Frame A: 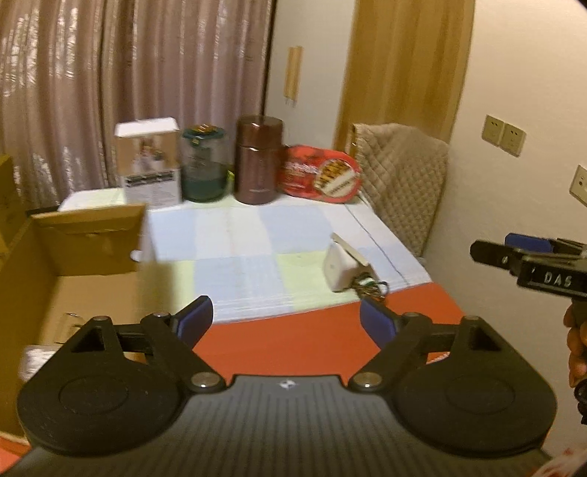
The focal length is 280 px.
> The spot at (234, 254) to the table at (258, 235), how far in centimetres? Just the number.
7.7
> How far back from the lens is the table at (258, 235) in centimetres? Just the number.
55.0
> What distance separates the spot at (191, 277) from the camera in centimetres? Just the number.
43.0
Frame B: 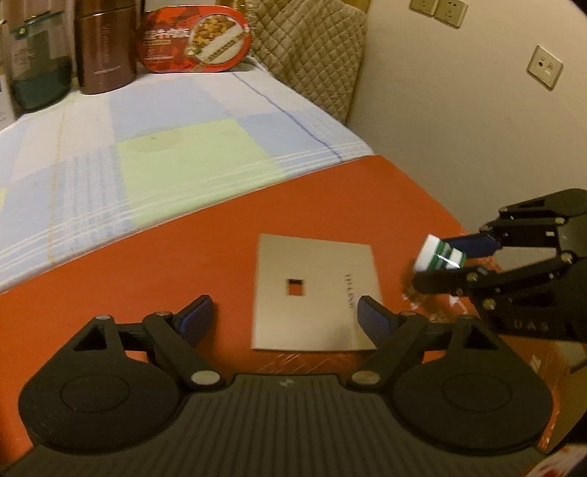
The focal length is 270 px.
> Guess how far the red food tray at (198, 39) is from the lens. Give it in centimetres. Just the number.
36.9
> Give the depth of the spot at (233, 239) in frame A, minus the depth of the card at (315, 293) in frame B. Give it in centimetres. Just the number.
35.0
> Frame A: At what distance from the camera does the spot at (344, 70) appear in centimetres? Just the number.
65.2
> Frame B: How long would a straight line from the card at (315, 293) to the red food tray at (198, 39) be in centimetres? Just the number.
45.4
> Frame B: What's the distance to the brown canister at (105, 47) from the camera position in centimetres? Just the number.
27.5
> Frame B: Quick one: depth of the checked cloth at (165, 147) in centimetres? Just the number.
25.6
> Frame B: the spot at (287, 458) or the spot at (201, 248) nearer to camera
spot at (287, 458)
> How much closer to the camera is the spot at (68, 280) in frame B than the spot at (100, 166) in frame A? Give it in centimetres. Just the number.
108.8
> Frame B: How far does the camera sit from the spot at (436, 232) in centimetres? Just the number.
25.5
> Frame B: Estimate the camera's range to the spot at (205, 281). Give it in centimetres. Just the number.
17.4
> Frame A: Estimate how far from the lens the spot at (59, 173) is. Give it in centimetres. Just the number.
116.1
